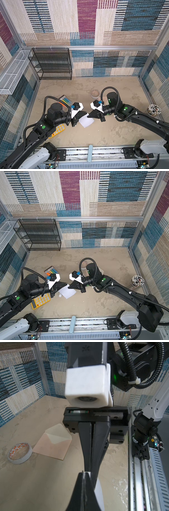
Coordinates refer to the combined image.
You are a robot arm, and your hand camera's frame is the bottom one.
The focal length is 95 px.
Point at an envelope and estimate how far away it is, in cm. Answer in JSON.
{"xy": [51, 448], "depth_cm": 45.6}
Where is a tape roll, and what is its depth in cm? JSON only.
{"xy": [20, 460], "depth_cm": 39.4}
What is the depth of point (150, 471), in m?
0.379
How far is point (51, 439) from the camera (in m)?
0.492
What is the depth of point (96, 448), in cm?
12.2
